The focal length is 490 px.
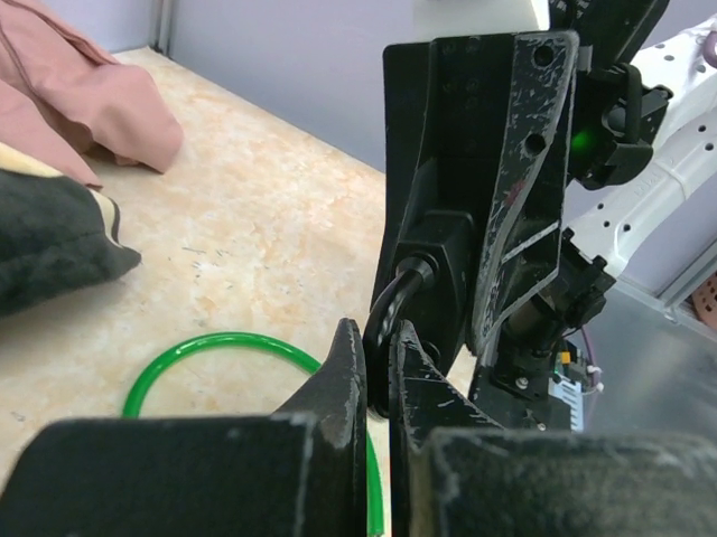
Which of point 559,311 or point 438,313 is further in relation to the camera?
point 559,311

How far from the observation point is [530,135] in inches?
7.01

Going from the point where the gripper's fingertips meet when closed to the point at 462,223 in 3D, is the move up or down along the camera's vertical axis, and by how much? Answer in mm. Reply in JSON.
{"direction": "up", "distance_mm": 36}

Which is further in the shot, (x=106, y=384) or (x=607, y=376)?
(x=607, y=376)

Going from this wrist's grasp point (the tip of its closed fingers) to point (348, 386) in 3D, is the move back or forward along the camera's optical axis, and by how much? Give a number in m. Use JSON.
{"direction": "back", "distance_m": 0.056}

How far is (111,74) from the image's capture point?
550 mm

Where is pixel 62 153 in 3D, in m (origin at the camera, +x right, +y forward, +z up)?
(-0.272, 0.455, 0.105)

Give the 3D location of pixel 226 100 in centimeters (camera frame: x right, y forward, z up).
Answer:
(-21.8, 81.4, 28.0)

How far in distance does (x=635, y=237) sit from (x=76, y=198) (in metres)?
0.508

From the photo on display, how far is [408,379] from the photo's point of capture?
0.096 meters

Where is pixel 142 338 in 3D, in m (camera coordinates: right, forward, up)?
(-0.187, 0.428, -0.061)

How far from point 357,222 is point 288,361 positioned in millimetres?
272

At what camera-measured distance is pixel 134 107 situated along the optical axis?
1.779 ft

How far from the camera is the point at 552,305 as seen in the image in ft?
1.708

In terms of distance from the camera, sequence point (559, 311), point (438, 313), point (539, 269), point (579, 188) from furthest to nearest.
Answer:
point (579, 188) → point (559, 311) → point (539, 269) → point (438, 313)

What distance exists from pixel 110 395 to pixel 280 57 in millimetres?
669

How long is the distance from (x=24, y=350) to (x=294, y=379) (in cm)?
21.4

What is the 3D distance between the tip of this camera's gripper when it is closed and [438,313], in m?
0.026

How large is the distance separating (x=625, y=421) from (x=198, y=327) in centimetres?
49.2

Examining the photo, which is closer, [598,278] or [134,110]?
[598,278]

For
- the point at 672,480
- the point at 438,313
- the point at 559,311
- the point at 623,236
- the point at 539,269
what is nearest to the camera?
the point at 672,480

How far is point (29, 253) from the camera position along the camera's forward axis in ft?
1.077

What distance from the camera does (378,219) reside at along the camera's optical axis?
0.698 meters

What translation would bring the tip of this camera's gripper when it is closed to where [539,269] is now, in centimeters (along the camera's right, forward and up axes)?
(7.2, 5.9, 1.9)

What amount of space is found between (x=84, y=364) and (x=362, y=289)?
0.293m

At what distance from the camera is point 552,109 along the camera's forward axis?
0.572ft

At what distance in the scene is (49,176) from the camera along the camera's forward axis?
1.183 ft
